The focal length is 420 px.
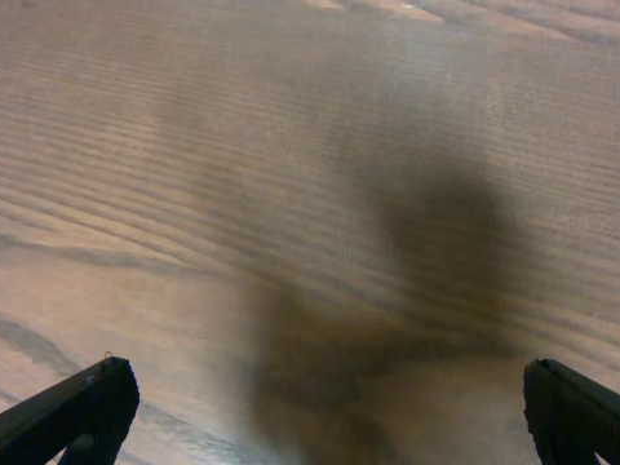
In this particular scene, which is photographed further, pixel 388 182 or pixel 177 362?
pixel 388 182

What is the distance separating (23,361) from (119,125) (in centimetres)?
13.4

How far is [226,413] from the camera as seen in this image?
7.19 inches

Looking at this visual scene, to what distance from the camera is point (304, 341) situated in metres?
0.190

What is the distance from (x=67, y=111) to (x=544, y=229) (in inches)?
10.81

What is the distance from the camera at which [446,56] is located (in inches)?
9.45

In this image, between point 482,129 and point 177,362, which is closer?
point 177,362

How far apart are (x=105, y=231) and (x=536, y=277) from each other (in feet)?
0.706

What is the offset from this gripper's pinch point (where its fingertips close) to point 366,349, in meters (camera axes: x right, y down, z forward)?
(0.023, 0.018, 0.091)

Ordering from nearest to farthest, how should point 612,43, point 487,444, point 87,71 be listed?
point 487,444, point 612,43, point 87,71

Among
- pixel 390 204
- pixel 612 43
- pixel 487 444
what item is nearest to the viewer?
pixel 487 444

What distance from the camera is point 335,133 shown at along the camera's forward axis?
0.752 ft

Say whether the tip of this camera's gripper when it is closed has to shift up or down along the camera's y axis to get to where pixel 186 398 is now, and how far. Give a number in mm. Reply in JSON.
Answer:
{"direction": "down", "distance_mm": 40}

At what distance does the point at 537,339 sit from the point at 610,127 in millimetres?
121

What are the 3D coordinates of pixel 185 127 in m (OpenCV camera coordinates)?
(-0.071, -0.060, 0.242)

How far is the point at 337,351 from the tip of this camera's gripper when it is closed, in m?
0.094

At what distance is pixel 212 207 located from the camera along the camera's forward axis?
0.221 m

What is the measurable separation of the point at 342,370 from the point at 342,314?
24 millimetres

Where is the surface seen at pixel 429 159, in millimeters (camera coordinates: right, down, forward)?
(62, -38, 217)

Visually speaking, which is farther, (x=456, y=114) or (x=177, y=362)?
(x=456, y=114)

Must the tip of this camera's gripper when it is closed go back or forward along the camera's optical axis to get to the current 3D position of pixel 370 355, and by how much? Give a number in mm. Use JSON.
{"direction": "forward", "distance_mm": 90}

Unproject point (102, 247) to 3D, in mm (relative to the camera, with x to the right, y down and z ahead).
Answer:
(-107, 8, 220)

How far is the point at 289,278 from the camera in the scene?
20.2 cm

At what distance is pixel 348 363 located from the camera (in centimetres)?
18.5

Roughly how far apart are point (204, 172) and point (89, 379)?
0.159 m

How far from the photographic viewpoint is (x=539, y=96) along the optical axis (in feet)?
0.733

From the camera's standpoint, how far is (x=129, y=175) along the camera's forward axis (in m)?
0.234
